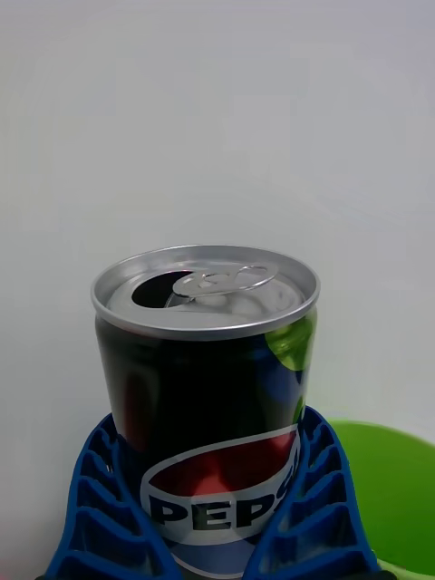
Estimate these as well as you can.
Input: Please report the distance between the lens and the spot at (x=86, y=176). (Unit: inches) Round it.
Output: 8 inches
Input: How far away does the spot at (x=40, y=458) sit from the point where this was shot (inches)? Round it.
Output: 9 inches
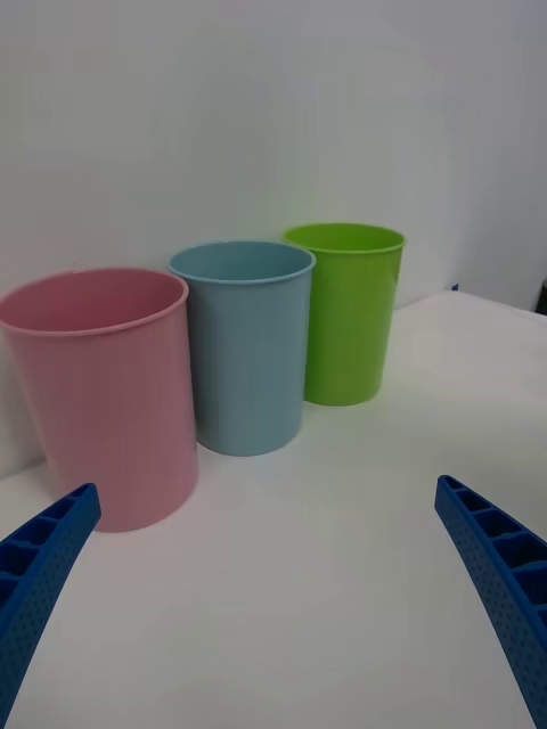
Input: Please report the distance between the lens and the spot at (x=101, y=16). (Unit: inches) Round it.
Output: 16 inches
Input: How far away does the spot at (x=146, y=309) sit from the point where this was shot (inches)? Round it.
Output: 19 inches
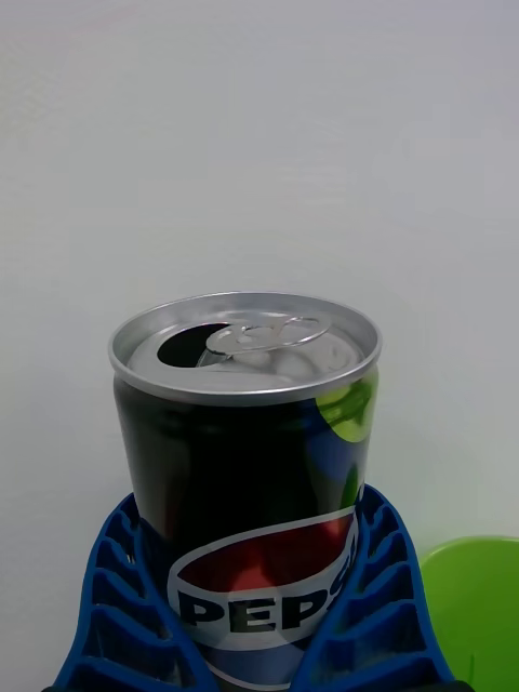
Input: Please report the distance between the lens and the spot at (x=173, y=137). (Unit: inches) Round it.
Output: 8 inches
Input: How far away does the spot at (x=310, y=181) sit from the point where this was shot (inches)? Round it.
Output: 8 inches
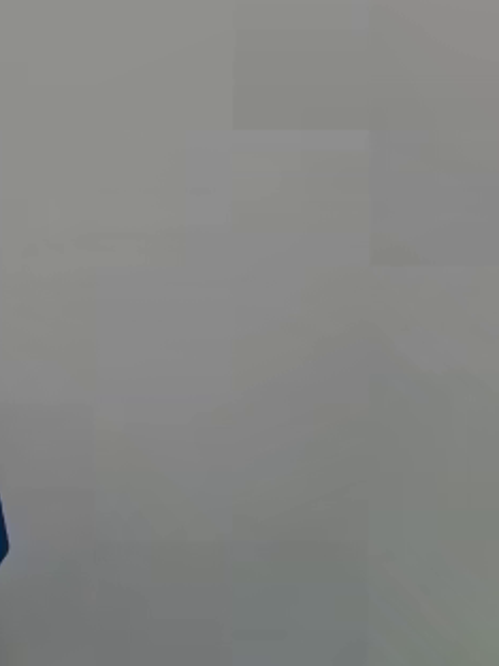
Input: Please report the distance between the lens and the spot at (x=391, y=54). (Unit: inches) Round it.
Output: 9 inches
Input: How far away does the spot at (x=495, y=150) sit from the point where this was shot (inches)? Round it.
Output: 9 inches
